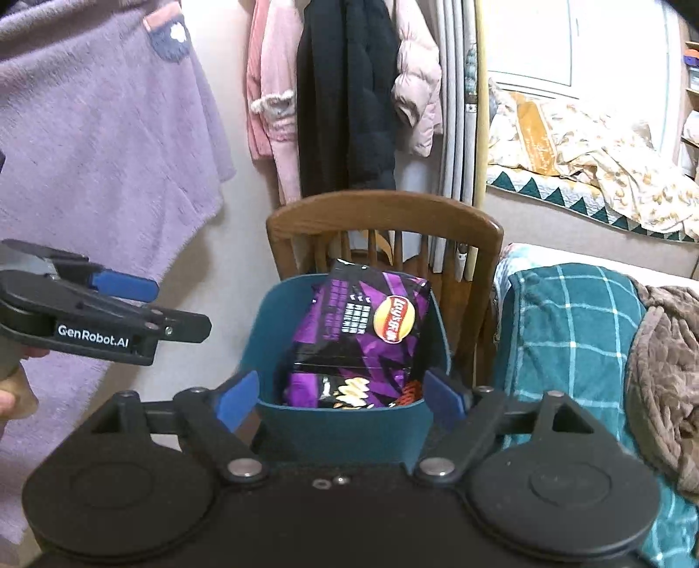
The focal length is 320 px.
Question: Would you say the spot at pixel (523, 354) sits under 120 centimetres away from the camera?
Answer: yes

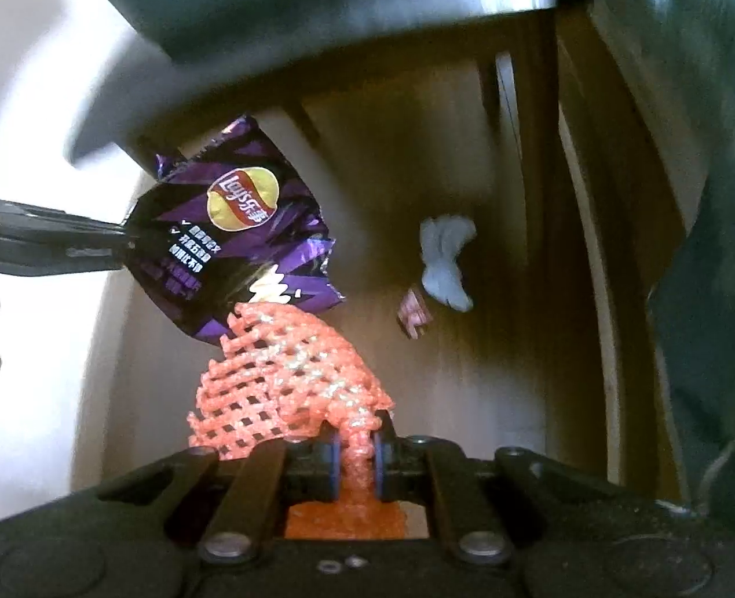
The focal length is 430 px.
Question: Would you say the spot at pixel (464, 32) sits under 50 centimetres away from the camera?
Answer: yes

